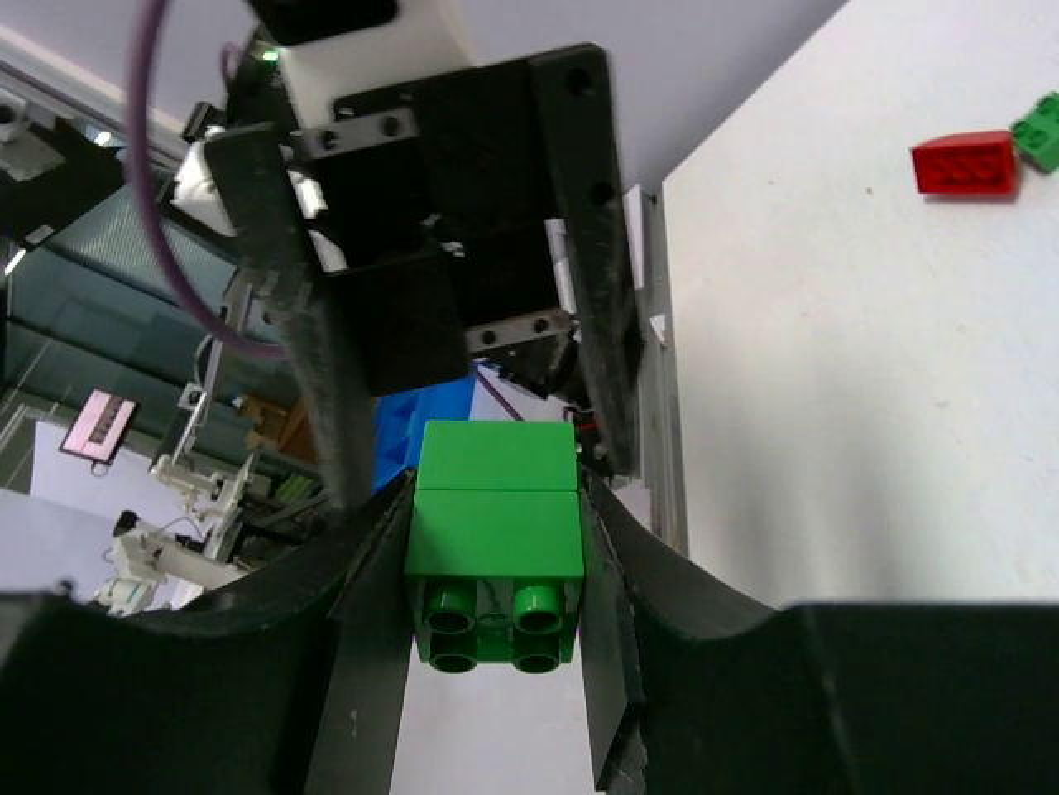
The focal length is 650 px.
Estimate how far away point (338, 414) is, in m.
0.182
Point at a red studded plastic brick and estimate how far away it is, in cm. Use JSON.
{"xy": [968, 161], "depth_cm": 39.0}
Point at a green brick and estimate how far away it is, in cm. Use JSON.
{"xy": [469, 456], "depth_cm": 13.2}
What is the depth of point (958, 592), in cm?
32.5
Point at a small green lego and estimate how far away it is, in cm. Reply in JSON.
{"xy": [493, 563], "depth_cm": 11.4}
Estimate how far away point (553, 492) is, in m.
0.125
